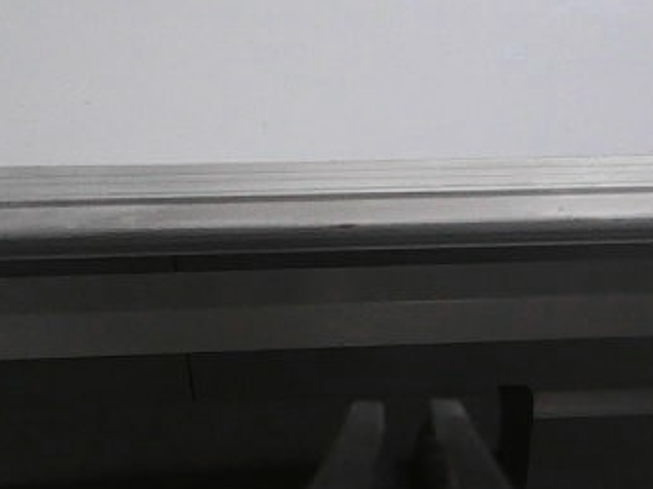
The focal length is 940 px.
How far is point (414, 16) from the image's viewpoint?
247 millimetres

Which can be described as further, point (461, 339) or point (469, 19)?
point (461, 339)

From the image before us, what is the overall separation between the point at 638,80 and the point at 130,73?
0.438 feet

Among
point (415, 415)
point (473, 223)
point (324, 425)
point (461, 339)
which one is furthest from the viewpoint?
point (324, 425)

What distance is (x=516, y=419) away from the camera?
348mm

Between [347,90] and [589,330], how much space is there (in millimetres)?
118

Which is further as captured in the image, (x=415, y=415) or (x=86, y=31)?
(x=86, y=31)

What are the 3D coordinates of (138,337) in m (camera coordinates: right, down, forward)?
(-0.055, 0.027, 0.285)

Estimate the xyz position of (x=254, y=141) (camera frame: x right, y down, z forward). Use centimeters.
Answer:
(-1.9, -2.7, 24.3)

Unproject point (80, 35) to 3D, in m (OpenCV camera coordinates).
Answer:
(-0.063, -0.054, 0.247)

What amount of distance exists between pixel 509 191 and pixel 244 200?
67 millimetres

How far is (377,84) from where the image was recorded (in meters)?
0.245

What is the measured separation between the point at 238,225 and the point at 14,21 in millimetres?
79

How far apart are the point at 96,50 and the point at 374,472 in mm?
181

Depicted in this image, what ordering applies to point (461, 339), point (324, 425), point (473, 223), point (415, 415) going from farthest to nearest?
1. point (324, 425)
2. point (461, 339)
3. point (473, 223)
4. point (415, 415)

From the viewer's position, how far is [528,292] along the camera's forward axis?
270mm

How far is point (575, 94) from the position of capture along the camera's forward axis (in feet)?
0.800

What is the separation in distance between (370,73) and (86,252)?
85mm

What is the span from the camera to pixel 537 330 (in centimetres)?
29.8

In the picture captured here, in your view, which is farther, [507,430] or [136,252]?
[507,430]

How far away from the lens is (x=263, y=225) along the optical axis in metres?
0.235

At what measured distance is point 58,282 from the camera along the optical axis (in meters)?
0.251

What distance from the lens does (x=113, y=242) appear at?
23.5 centimetres
